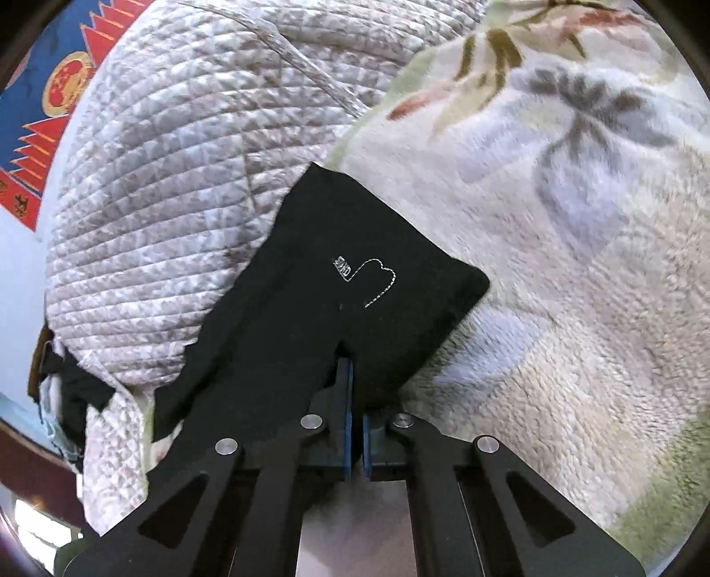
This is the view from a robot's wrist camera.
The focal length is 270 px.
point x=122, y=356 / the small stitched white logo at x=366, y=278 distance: 0.600 m.
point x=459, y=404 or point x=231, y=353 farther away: Point x=231, y=353.
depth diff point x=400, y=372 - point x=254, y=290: -0.167 m.
